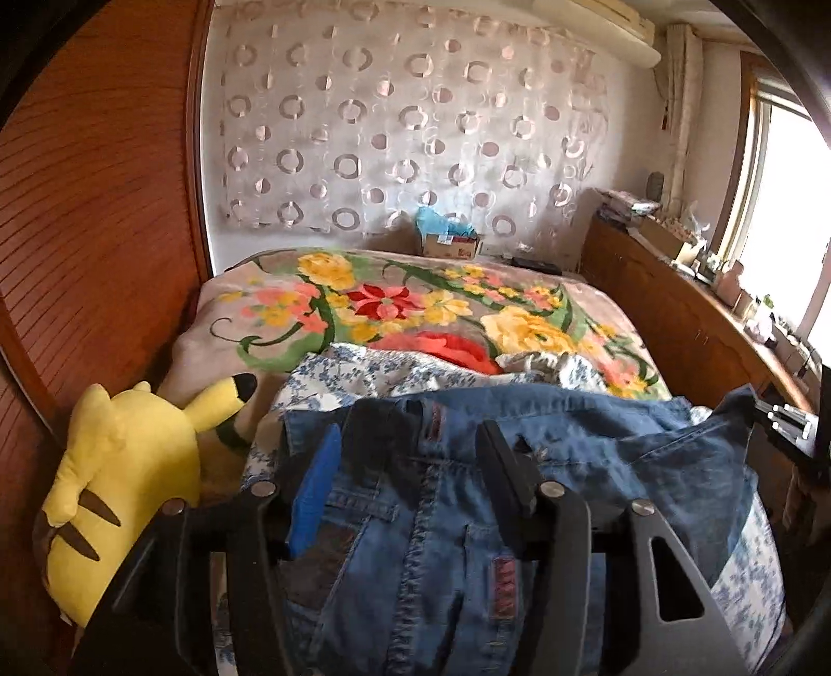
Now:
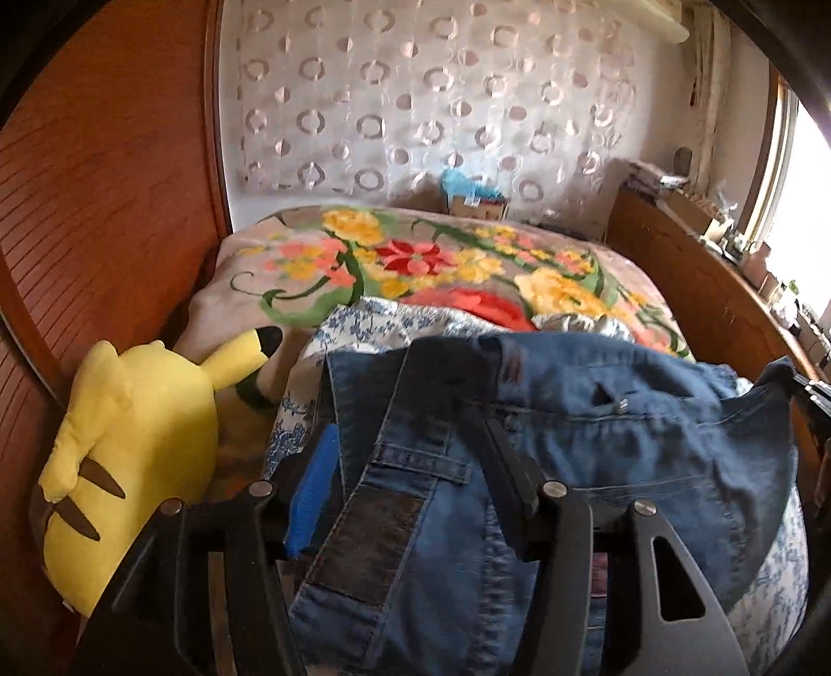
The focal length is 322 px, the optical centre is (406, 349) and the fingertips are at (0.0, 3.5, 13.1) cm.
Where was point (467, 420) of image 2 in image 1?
[397, 469]
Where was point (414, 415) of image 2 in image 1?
[353, 465]
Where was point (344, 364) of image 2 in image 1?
[299, 422]
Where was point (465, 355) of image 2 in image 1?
[393, 418]
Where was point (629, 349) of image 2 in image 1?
[563, 397]
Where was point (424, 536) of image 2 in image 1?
[356, 561]
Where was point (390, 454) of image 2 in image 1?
[333, 496]
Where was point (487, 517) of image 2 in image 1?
[409, 547]
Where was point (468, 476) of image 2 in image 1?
[395, 515]
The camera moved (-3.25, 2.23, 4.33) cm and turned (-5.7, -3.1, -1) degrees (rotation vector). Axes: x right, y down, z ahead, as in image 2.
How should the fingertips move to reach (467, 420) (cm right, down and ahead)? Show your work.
Same point in image 1: (397, 469)
Lens distortion: small
Without the rotation = (397, 469) rotated by (5.7, 3.1, 1) degrees = (413, 434)
Parallax in x = 413 - 467 = -54 px
Pixels from centre = 413 - 406 = 7 px
Depth = (focal length * move right - pixels from centre * move ahead) / parallax = (322 * (-3.25) - 7 * 4.33) / (-54) = (-1046.5 - 30.31) / (-54) = -1076.81 / (-54) = 19.9 cm
Right of the camera = (x - centre x) * depth / focal length = (467 - 406) * 19.9 / 322 = 3.8 cm
Down from the camera = (y - centre y) * depth / focal length = (420 - 349) * 19.9 / 322 = 4.4 cm
Offset = (right, down, depth) - fingertips = (3.8, 4.4, 19.9) - (0.0, 3.5, 13.1) = (3.8, 0.9, 6.8) cm
Between the fingers? no
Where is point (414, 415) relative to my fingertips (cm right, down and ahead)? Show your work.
Same point in image 1: (353, 465)
Lens distortion: too large to triangulate
Depth by eye: about 19.3 cm
Right of the camera = (x - centre x) * depth / focal length = (414 - 406) * 19.3 / 322 = 0.5 cm
Down from the camera = (y - centre y) * depth / focal length = (415 - 349) * 19.3 / 322 = 4.0 cm
Offset = (right, down, depth) - fingertips = (0.5, 4.0, 19.3) - (0.0, 3.5, 13.1) = (0.5, 0.5, 6.2) cm
Between the fingers? no
